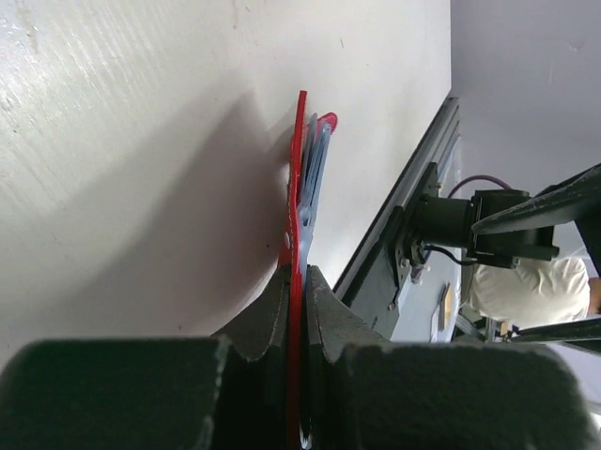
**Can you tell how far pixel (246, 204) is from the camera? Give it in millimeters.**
~200 millimeters

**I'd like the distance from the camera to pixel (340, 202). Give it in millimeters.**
~300 millimeters

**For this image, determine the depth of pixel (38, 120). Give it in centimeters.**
~11.2 centimeters

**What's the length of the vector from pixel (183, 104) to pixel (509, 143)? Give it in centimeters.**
~68.2 centimeters

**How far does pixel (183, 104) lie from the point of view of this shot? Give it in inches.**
~6.2 inches

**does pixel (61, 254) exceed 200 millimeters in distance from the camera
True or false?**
false

